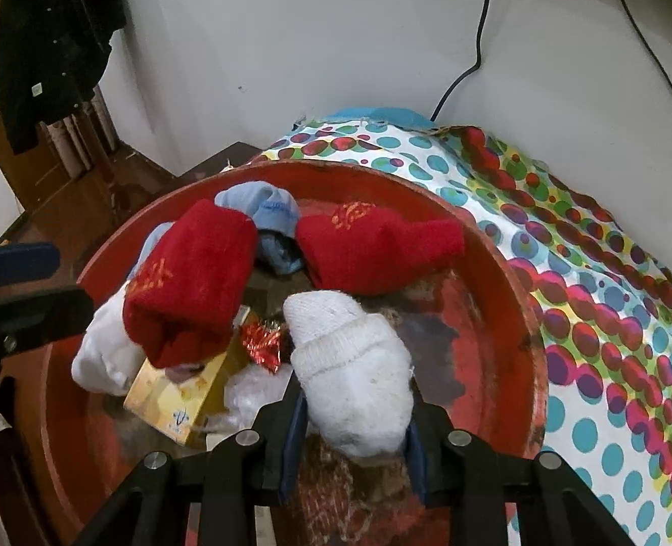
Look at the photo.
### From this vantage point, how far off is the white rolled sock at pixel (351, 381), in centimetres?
9.2 cm

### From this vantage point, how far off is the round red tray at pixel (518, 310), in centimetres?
15.7 cm

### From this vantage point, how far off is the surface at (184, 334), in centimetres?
13.7 cm

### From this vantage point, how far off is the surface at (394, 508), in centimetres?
12.6 cm

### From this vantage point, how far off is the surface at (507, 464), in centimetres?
6.2 cm

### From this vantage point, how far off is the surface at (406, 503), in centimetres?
12.7 cm

